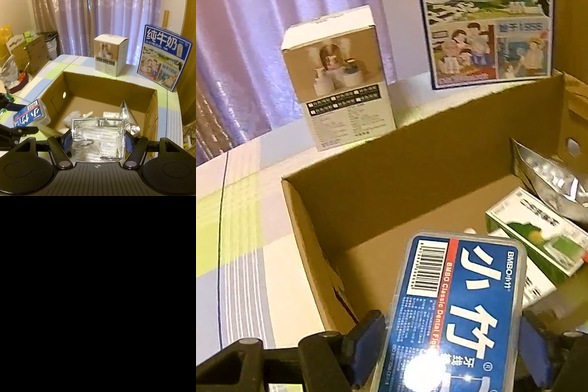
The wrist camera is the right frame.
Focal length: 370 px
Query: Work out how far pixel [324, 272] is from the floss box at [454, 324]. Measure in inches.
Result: 5.8 in
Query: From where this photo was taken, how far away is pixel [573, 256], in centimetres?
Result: 29.9 cm
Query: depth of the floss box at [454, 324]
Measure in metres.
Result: 0.140 m
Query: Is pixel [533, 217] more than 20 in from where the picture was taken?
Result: No
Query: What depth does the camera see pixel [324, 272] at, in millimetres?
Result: 266 mm
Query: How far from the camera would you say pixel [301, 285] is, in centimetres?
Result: 36.9 cm
